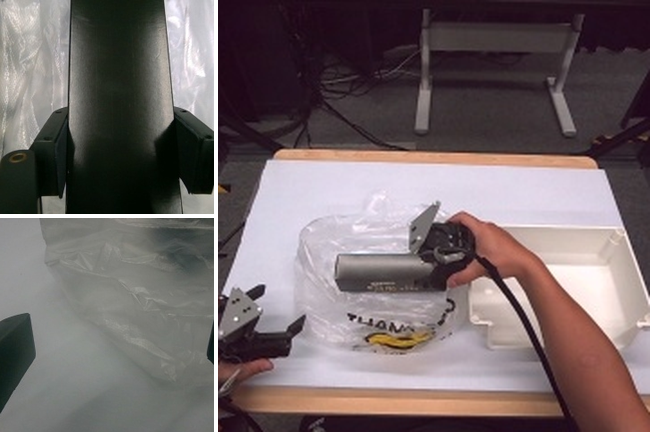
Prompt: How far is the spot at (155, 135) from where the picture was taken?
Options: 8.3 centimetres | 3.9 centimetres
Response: 8.3 centimetres

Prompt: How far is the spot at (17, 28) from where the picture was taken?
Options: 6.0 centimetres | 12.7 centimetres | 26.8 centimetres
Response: 12.7 centimetres

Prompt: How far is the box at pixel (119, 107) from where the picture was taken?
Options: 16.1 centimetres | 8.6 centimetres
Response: 8.6 centimetres

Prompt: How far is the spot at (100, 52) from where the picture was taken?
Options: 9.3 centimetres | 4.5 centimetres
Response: 9.3 centimetres

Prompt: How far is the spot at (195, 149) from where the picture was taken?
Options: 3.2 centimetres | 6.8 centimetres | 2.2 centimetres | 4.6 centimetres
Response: 6.8 centimetres

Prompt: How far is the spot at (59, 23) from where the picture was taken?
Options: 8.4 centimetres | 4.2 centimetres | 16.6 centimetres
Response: 16.6 centimetres

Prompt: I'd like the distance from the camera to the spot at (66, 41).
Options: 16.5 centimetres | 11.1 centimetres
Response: 16.5 centimetres

